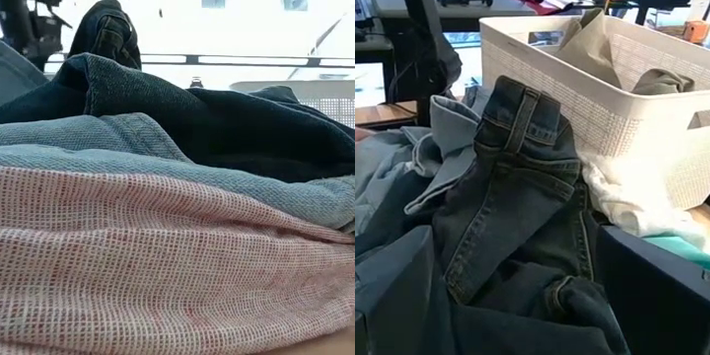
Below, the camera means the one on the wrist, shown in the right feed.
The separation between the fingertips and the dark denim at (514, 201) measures 8.4 in.
